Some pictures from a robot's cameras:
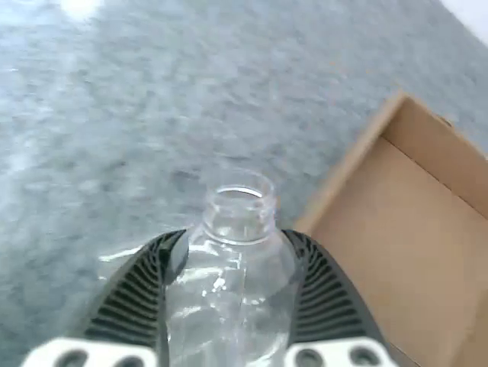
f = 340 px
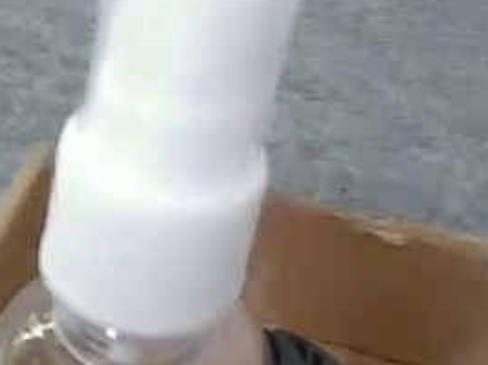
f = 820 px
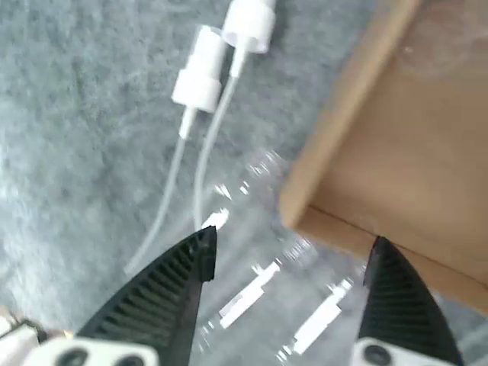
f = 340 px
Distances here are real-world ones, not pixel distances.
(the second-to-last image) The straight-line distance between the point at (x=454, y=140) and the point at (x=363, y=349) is 149 mm.
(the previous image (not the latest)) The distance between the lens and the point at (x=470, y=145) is 386 mm.
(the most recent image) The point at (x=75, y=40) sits 187 mm from the camera.
